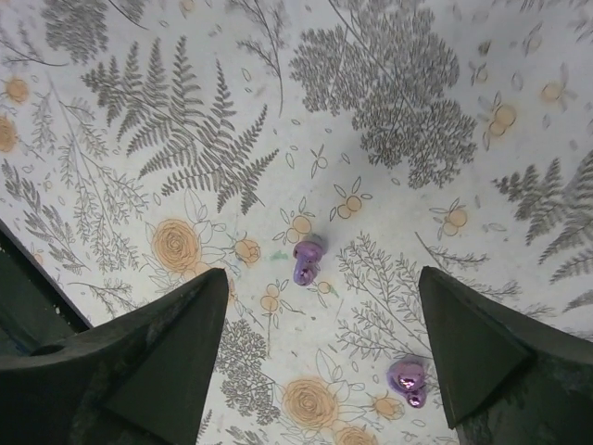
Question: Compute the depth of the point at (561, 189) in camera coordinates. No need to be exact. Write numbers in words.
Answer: Twenty centimetres.

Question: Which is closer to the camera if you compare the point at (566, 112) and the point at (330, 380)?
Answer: The point at (566, 112).

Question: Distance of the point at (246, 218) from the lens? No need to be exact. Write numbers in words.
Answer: Twenty-seven centimetres.

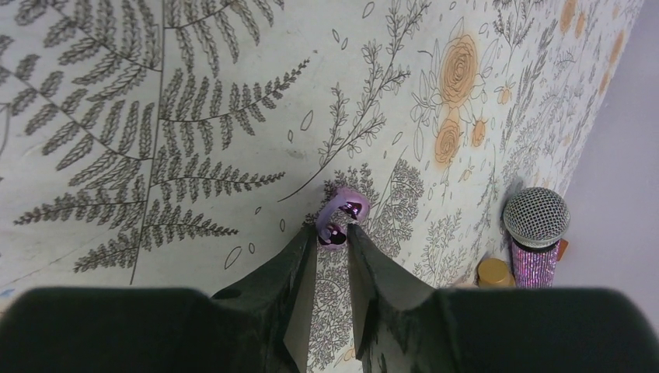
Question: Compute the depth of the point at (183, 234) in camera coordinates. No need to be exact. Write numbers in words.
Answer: Eleven centimetres.

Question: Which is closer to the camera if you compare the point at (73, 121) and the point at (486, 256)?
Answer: The point at (73, 121).

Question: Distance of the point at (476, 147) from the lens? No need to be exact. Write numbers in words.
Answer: Twenty-four centimetres.

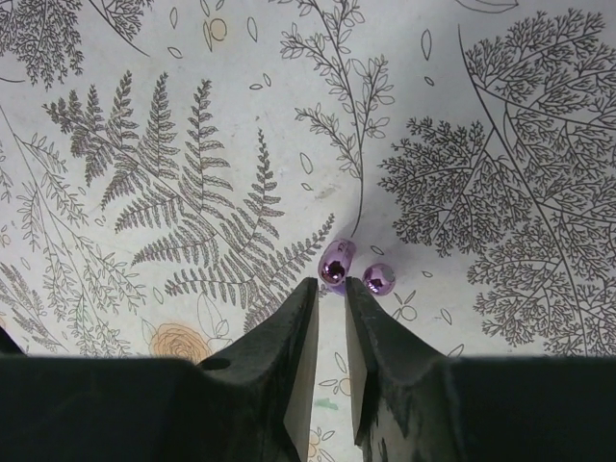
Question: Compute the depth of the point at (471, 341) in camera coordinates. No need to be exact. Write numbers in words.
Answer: Sixteen centimetres.

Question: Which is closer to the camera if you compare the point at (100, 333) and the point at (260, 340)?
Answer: The point at (260, 340).

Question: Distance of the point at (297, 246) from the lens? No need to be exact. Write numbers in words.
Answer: Eighteen centimetres.

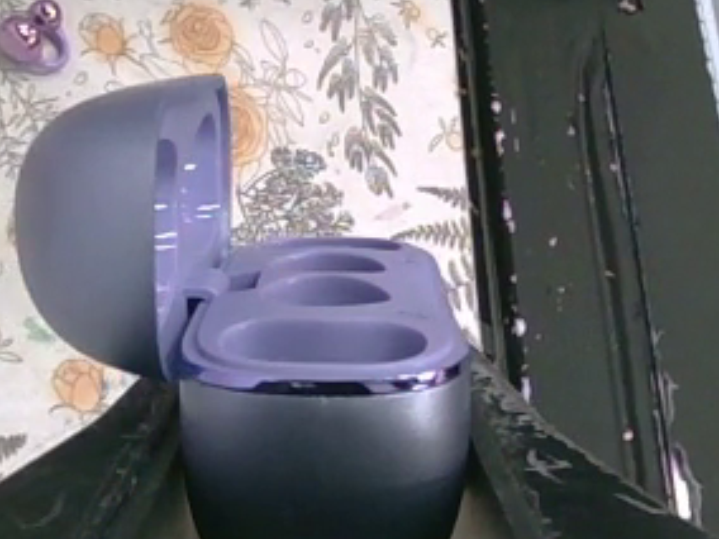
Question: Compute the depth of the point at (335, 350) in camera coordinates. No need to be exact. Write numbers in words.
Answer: Ten centimetres.

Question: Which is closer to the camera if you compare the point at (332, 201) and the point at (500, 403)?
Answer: The point at (500, 403).

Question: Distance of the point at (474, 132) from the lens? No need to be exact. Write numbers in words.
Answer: Forty-eight centimetres.

